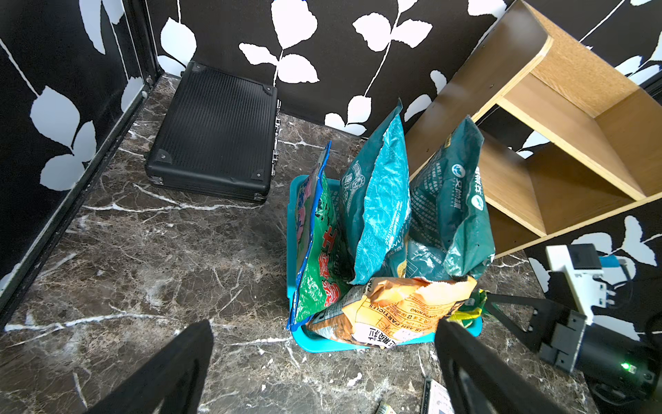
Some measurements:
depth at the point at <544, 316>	28.9 cm.
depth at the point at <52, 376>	26.9 cm.
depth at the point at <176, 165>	38.3 cm.
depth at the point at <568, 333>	25.9 cm.
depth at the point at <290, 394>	34.3 cm.
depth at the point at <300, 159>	57.3 cm.
